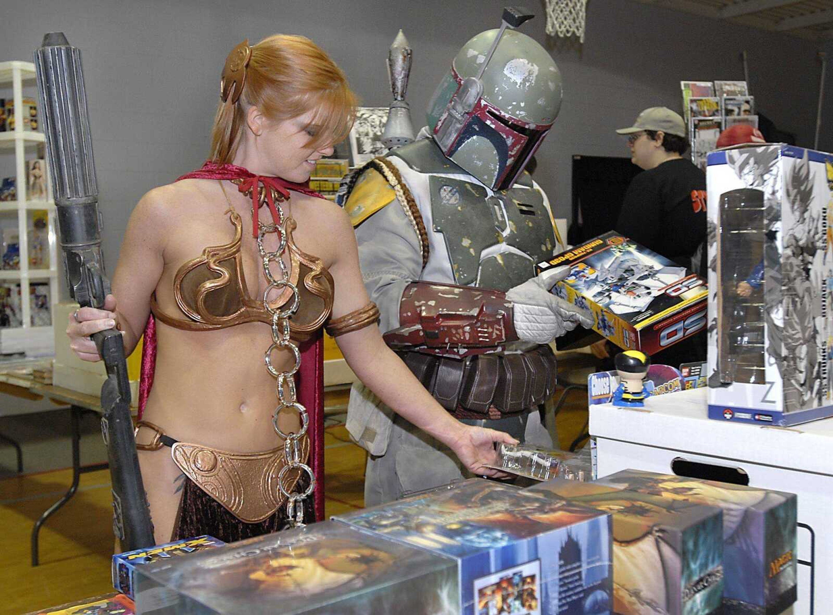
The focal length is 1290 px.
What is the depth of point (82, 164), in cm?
187.6
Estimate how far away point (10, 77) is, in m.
5.08
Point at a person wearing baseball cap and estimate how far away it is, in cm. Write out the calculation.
Location: (666, 204)
Endpoints: (653, 107), (686, 359)
Span in pixels = √((686 − 653)² + (359 − 107)²) = 254 px
Actual span ≈ 83.2 cm
Distance from the camera = focal length × actual span ÷ span in pixels = 1290 × 83.2 ÷ 254 = 422.6 cm
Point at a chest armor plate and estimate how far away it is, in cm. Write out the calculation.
Location: (491, 231)
Endpoints: (431, 198), (544, 259)
Span in pixels = √((544 − 431)² + (259 − 198)²) = 128 px
Actual span ≈ 28.3 cm
Distance from the camera = focal length × actual span ÷ span in pixels = 1290 × 28.3 ÷ 128 = 285.2 cm
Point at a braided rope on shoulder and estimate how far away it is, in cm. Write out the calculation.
Location: (401, 198)
Endpoints: (371, 160), (427, 262)
Span in pixels = √((427 − 371)² + (262 − 160)²) = 116 px
Actual span ≈ 24.9 cm
Distance from the camera = focal length × actual span ÷ span in pixels = 1290 × 24.9 ÷ 116 = 276.9 cm
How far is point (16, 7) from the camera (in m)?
5.19
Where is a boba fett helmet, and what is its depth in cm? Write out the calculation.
Location: (496, 103)
Endpoints: (475, 177), (521, 10)
Span in pixels = √((521 − 475)² + (177 − 10)²) = 173 px
Actual span ≈ 37.7 cm
Distance from the camera = focal length × actual span ÷ span in pixels = 1290 × 37.7 ÷ 173 = 281.1 cm
